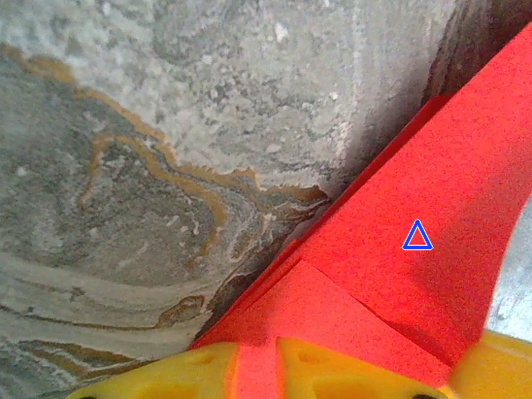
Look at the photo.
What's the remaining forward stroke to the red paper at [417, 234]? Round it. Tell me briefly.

1 inch forward.

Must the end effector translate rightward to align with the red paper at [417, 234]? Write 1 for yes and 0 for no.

1

